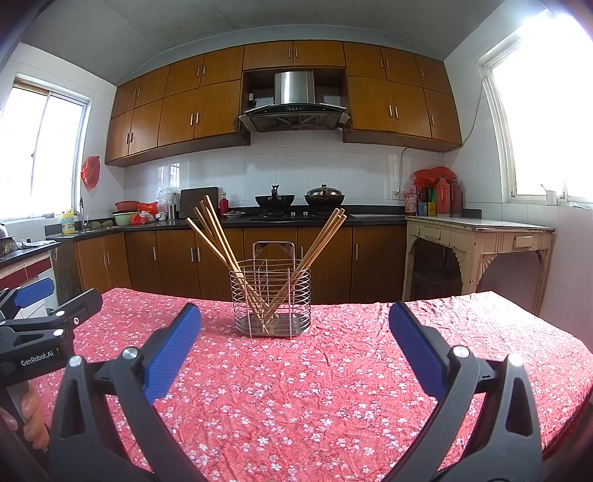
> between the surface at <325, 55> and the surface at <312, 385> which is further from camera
The surface at <325, 55>.
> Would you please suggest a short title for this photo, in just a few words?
Chopsticks in a Kitchen
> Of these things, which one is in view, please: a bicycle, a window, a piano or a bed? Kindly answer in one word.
Window
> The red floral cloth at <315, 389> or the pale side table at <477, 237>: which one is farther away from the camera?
The pale side table.
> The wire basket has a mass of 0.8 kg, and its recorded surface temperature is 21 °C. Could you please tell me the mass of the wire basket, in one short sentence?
The wire basket has a mass of 0.8 kg.
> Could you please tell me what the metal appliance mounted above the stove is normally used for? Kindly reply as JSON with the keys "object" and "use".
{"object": "range hood", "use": "drawing away smoke, steam and cooking smells"}
